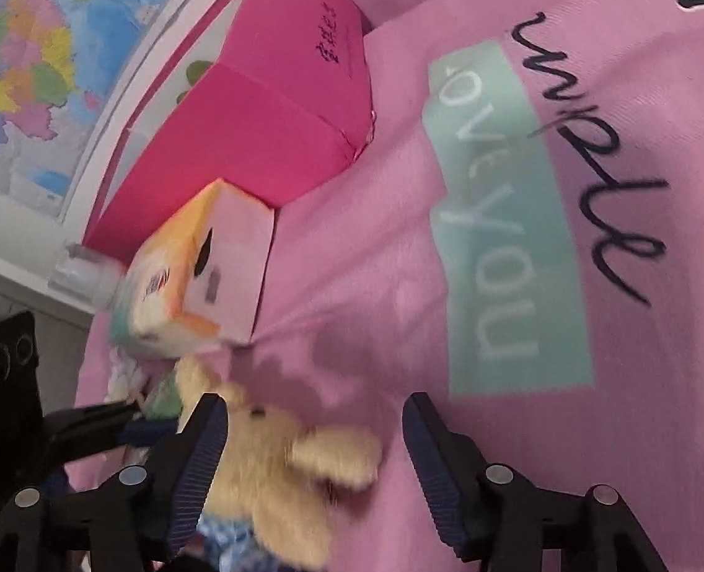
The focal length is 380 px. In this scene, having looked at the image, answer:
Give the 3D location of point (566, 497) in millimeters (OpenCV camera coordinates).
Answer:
(52, 49, 70)

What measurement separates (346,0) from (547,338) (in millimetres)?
296

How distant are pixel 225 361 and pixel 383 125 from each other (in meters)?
0.168

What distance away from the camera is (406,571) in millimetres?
100

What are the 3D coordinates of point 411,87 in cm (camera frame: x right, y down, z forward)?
(3.6, -11.5, 19.9)

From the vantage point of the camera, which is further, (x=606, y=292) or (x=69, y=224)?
(x=69, y=224)

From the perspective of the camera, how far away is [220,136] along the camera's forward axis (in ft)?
0.611

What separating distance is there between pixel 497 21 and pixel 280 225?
18.4 cm

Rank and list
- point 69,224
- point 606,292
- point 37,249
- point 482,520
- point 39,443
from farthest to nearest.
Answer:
1. point 37,249
2. point 69,224
3. point 39,443
4. point 606,292
5. point 482,520

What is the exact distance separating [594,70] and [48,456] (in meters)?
0.304

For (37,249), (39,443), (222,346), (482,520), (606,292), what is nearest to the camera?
(482,520)

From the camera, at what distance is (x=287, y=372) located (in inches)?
7.03

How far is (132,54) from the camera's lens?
335 mm

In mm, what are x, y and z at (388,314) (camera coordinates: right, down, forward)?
(14, 11, 151)

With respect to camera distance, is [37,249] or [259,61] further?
[37,249]

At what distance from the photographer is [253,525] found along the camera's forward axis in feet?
0.383

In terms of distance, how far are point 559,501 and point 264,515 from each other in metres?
0.096

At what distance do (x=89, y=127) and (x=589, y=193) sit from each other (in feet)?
2.025

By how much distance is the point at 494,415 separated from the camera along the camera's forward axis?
0.107 metres

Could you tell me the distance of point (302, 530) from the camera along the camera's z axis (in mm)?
109

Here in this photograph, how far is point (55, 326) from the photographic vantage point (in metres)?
1.198

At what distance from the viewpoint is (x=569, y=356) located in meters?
0.098

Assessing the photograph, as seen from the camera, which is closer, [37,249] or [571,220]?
[571,220]
